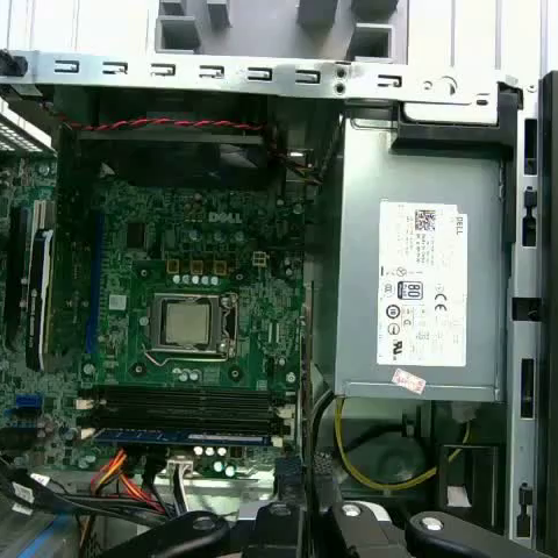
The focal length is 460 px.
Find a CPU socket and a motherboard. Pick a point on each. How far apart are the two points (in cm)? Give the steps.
CPU socket: at (190, 324), depth ≈ 35.3 cm
Motherboard: at (149, 322), depth ≈ 35.6 cm
Gap in the image plane ≈ 3.2 cm
Depth gap = 35.6 - 35.3 = 0.3 cm
Straight-line distance = sqrt(gap in the image plane^2 + depth gap^2) = sqrt(3.2^2 + 0.3^2) = 3.2 cm
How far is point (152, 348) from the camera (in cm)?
35.3
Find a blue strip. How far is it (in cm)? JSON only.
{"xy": [58, 523], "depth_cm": 30.6}
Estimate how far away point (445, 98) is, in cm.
21.0
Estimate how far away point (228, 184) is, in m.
0.300
